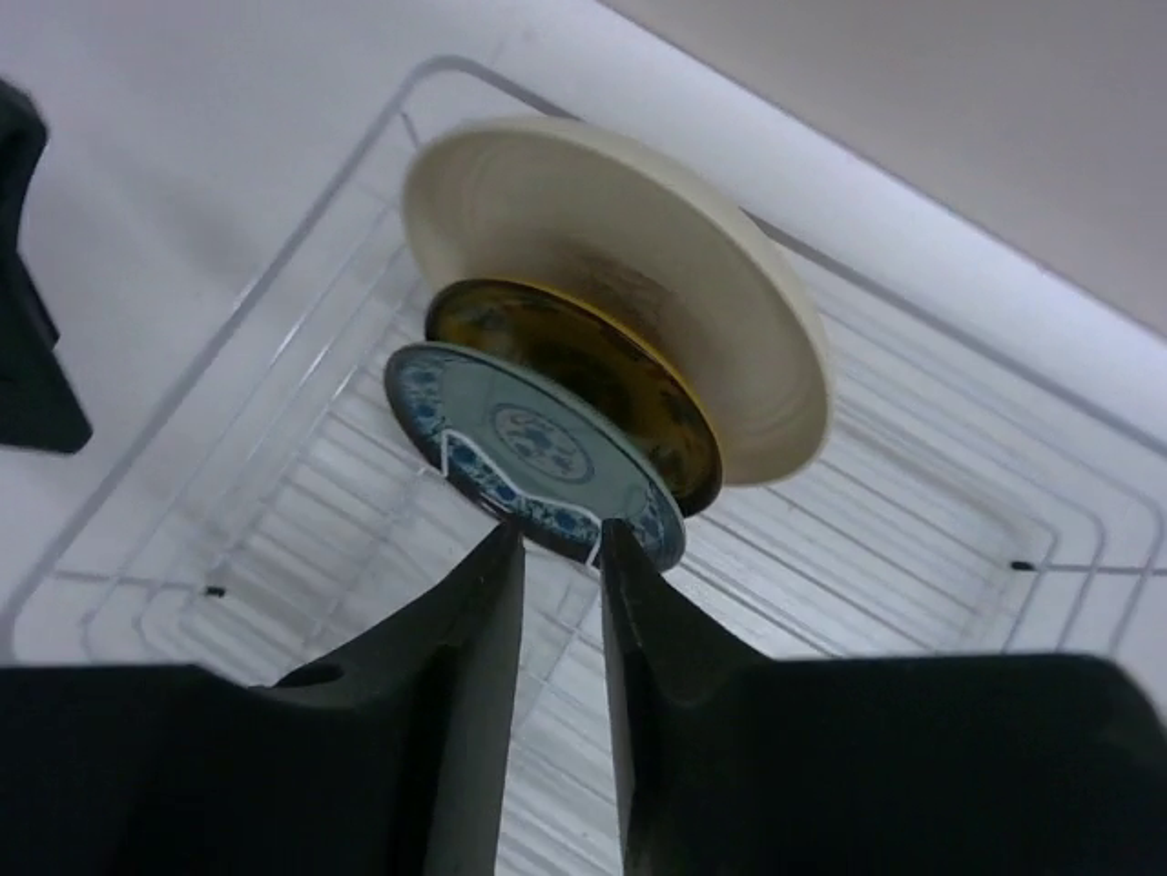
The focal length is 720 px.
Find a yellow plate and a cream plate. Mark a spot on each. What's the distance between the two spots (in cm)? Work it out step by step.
Yellow plate: at (533, 327), depth ≈ 29.7 cm
Cream plate: at (566, 205), depth ≈ 27.5 cm
Offset across the image ≈ 4.5 cm
Depth offset = 29.7 - 27.5 = 2.2 cm
Straight-line distance = √(offset across the image² + depth offset²) = √(4.5² + 2.2²) = 5.0 cm
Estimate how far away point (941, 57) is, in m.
0.353
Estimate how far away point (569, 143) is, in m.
0.221
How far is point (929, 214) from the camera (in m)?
0.435
